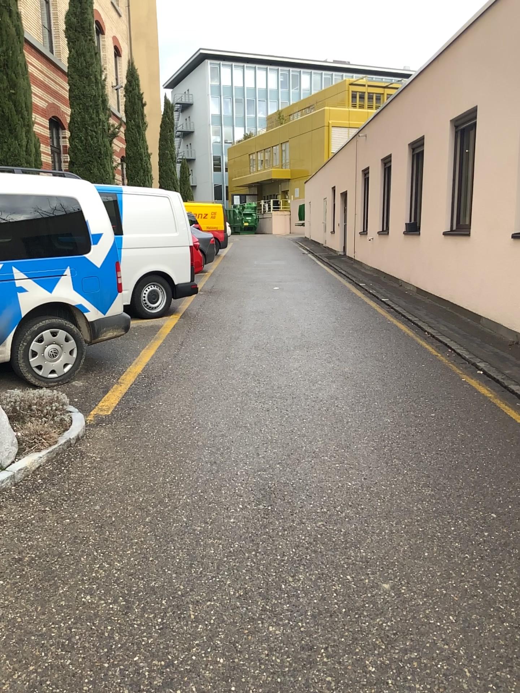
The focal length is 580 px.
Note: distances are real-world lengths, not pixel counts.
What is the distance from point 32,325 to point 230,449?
2.12 metres

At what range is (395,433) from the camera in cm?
405

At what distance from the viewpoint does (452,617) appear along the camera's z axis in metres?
2.25

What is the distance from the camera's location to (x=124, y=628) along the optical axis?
7.12 feet

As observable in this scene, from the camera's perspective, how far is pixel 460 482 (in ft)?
11.0

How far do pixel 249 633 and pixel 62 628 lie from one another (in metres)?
0.71

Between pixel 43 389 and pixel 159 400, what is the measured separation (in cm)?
89

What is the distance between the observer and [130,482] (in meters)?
3.32

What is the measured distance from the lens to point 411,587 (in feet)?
7.95

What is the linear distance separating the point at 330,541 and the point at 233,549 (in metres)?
0.47

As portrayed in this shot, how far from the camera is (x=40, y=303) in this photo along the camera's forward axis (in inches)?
194

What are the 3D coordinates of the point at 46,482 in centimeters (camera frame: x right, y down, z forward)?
(-122, 82, 330)

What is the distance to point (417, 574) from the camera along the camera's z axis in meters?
2.51

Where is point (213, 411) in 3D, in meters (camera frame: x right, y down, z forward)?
(-0.35, 0.56, 4.44)

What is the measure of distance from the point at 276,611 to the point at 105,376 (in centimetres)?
316

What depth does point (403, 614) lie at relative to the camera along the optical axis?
2.26 metres

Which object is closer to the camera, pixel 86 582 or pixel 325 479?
pixel 86 582

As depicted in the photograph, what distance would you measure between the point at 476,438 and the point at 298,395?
1.45 meters

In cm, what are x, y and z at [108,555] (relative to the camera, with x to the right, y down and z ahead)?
(-68, 98, 262)
